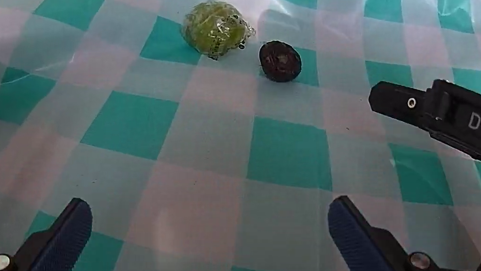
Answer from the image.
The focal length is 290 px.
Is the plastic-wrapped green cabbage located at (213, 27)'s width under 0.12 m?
yes
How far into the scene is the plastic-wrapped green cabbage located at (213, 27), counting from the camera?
Approximately 25.6 cm.
